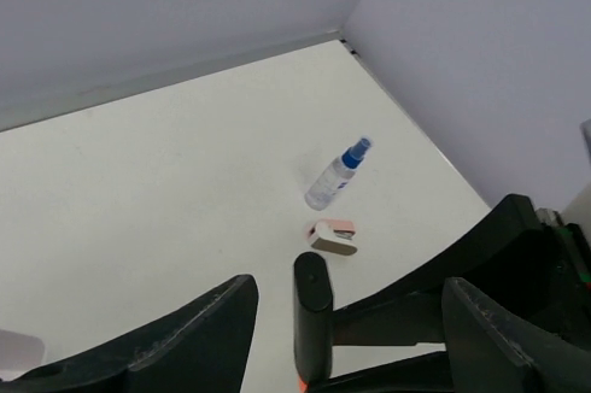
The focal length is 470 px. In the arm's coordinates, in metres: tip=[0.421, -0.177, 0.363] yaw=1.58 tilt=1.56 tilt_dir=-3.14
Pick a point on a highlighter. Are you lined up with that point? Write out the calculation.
Highlighter: pixel (311, 318)
Spot straight below the gripper: (323, 308)
Offset right in the picture ≈ -0.001 m
Offset up in the picture ≈ -0.003 m
Picture right, in the arm's axes = (cos(yaw), sin(yaw)) = (cos(1.58), sin(1.58)) = (-0.009, 1.000)
Picture up, in the arm's axes = (-sin(yaw), cos(yaw)) = (-1.000, -0.009)
Move = offset right × picture right + offset up × picture up = -0.001 × (-0.009, 1.000) + (-0.003) × (-1.000, -0.009) = (0.003, -0.001) m
New position = tip + move = (0.421, -0.177) + (0.003, -0.001) = (0.424, -0.178) m
Length of the move = √(0.003² + (-0.001)²) = 0.003 m
Lined up (within 0.02 m)? 0.003 < 0.02, so yes
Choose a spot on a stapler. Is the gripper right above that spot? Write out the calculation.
Stapler: pixel (333, 236)
Spot straight below the gripper: (323, 308)
Offset right in the picture ≈ 0.148 m
Offset up in the picture ≈ 0.281 m
Picture right, in the arm's axes = (cos(yaw), sin(yaw)) = (cos(1.58), sin(1.58)) = (-0.009, 1.000)
Picture up, in the arm's axes = (-sin(yaw), cos(yaw)) = (-1.000, -0.009)
Move = offset right × picture right + offset up × picture up = 0.148 × (-0.009, 1.000) + 0.281 × (-1.000, -0.009) = (-0.282, 0.145) m
New position = tip + move = (0.421, -0.177) + (-0.282, 0.145) = (0.139, -0.032) m
Length of the move = √((-0.282)² + 0.145²) = 0.317 m
Lined up (within 0.02 m)? 0.317 ≥ 0.02, so no
